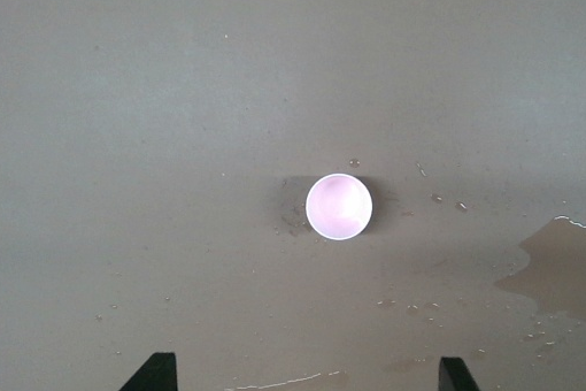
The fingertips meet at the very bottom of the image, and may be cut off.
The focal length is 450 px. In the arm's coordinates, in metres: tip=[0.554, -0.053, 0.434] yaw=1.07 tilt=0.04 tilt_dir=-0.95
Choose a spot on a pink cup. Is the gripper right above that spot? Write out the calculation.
Pink cup: at (339, 201)
Going straight down, the gripper lands at: (334, 223)
Offset right in the image ≈ 0.006 m
Offset up in the image ≈ 0.026 m
Image right, in the arm's axes = (cos(yaw), sin(yaw)) = (cos(1.07), sin(1.07)) = (0.480, 0.877)
Image up, in the arm's axes = (-sin(yaw), cos(yaw)) = (-0.877, 0.480)
Move = offset right × image right + offset up × image up = 0.006 × (0.480, 0.877) + 0.026 × (-0.877, 0.480) = (-0.020, 0.018) m
Goal = tip + move = (0.554, -0.053) + (-0.020, 0.018) = (0.534, -0.035) m
Length of the move = √((-0.020)² + 0.018²) = 0.027 m
Lined up (within 0.02 m)? 0.027 ≥ 0.02, so no
